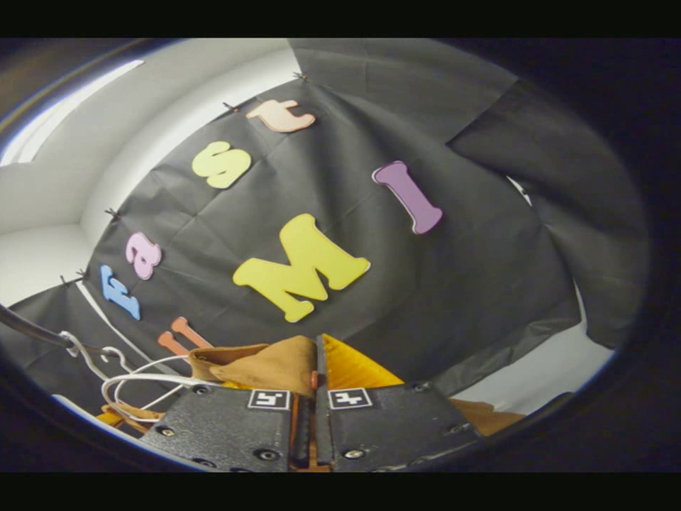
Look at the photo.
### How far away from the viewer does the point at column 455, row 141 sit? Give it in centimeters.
Depth: 52.9 centimeters.

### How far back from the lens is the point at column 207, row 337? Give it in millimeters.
607 millimeters or so.

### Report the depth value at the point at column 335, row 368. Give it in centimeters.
Roughly 10.2 centimeters.

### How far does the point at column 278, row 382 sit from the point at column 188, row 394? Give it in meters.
Estimated: 0.046 meters.

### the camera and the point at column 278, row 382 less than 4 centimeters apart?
Nope.

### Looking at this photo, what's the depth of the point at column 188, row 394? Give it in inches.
The point at column 188, row 394 sits about 2.0 inches away.

